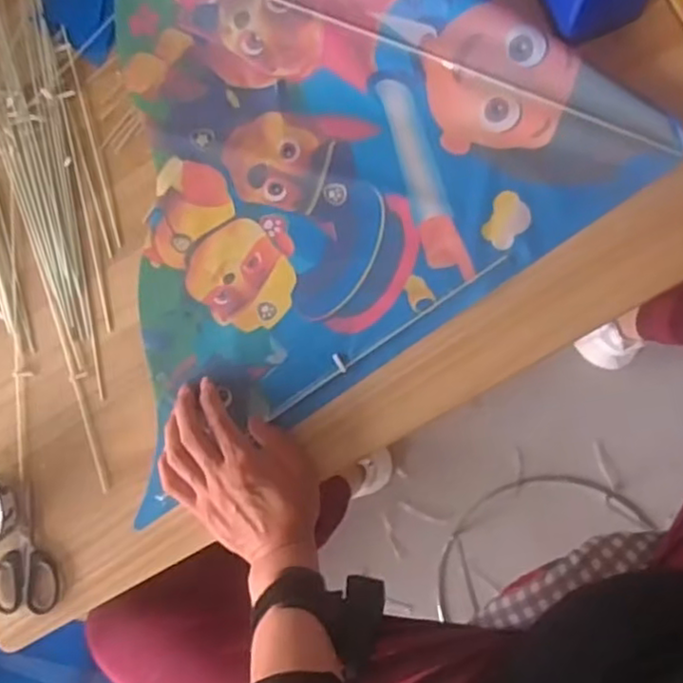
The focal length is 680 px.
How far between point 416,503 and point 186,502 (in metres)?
0.596

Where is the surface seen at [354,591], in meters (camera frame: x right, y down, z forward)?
(0.011, 0.199, 0.531)

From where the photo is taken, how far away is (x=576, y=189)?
1.913 ft

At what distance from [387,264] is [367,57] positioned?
0.604ft

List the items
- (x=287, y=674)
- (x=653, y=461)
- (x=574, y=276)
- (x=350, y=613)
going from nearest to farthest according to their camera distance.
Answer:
(x=287, y=674), (x=350, y=613), (x=574, y=276), (x=653, y=461)

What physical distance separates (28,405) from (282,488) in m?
0.260

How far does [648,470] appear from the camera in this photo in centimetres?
105.2

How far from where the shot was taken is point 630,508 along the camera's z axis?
3.432 feet

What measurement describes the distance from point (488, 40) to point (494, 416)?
25.58 inches

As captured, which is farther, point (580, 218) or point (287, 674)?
point (580, 218)

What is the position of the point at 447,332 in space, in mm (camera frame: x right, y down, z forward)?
(92, -6, 589)

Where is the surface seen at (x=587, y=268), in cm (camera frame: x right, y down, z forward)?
(20.7, -6.0, 57.5)

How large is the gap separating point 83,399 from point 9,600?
0.631ft

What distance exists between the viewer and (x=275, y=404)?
1.941ft

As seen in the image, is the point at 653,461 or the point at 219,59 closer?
the point at 219,59

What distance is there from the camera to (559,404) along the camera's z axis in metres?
1.093

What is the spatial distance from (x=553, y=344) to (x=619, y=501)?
0.597 metres

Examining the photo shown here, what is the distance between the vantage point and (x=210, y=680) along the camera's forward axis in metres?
0.595

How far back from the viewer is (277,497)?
1.792ft

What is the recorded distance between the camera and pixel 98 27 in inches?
25.78

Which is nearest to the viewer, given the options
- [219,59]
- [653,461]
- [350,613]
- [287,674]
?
[287,674]

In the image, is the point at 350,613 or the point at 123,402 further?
the point at 123,402

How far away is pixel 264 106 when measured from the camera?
2.057ft
